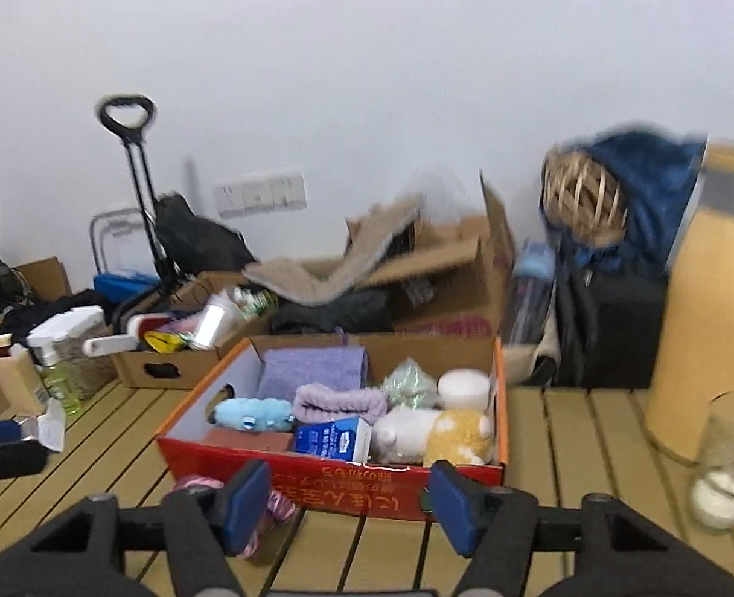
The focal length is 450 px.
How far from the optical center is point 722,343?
12.02 inches

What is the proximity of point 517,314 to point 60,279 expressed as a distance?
148.3 cm

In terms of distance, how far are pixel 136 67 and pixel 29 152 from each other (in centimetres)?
56.2

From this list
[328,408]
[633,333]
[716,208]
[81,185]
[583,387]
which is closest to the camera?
[716,208]

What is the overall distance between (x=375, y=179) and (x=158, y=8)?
2.657 feet

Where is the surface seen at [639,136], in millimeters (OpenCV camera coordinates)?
(527, -335, 721)

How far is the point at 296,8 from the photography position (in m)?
0.923

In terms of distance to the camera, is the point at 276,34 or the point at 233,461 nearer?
the point at 233,461

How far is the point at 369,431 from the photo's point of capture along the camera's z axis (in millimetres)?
398

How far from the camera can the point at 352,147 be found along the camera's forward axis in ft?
3.364

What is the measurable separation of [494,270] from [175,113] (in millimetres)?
936

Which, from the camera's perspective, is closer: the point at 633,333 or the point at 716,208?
the point at 716,208

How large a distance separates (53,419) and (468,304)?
66.3 cm

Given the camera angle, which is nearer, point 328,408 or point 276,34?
point 328,408

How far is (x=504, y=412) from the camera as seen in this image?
0.369m

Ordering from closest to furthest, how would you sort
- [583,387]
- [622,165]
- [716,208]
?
[716,208] < [583,387] < [622,165]

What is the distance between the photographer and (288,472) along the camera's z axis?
0.349 m

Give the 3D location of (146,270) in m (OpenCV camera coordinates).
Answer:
(-0.669, -0.103, 1.256)

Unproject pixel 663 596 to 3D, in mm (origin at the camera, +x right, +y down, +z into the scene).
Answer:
(44, 41, 44)

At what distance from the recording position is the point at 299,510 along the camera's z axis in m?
0.369

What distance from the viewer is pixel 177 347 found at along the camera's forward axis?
23.50 inches

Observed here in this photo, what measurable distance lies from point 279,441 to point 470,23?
94.2 centimetres

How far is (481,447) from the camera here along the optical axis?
359mm
